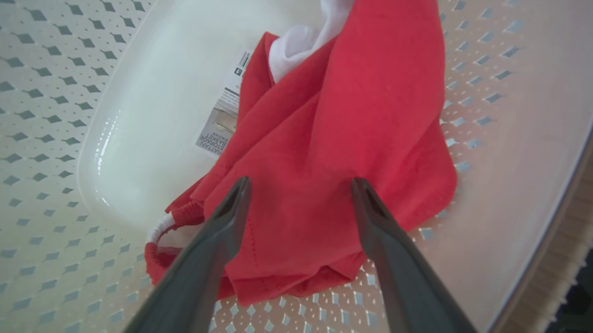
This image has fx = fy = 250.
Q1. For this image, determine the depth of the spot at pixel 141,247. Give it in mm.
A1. 167 mm

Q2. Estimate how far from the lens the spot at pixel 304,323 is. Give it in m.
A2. 0.152 m

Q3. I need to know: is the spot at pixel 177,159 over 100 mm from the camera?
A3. Yes

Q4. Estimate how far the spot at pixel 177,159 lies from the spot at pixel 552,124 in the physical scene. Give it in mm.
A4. 217 mm

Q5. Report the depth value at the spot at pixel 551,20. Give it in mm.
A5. 108 mm

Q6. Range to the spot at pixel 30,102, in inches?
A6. 4.6 in

